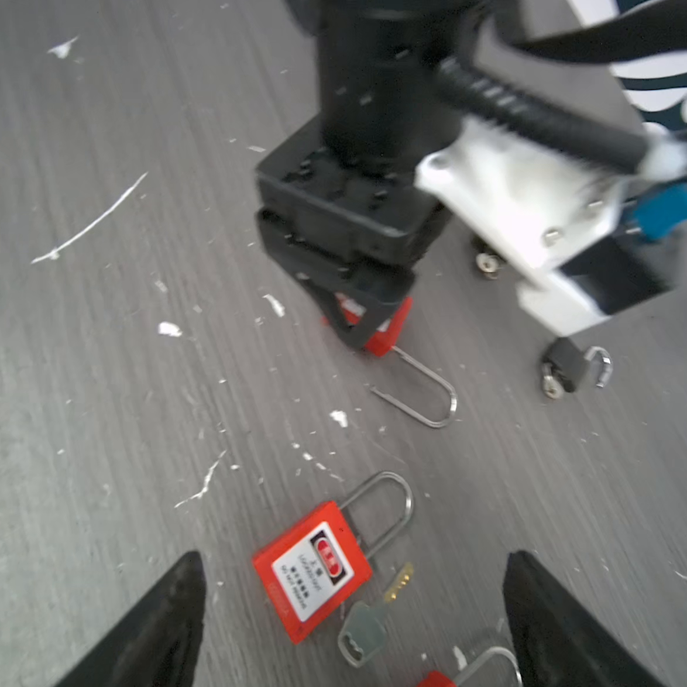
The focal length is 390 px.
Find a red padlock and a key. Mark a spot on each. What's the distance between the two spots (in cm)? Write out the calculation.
Red padlock: pixel (312, 567), depth ≈ 18.4 cm
Key: pixel (363, 635), depth ≈ 19.9 cm
Gap in the image plane ≈ 4.7 cm
Depth gap = 19.9 − 18.4 = 1.5 cm
Straight-line distance = √(gap in the image plane² + depth gap²) = √(4.7² + 1.5²) = 4.9 cm
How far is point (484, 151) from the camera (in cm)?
13.1
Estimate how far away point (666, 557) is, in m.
0.282
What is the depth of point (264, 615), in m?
0.189
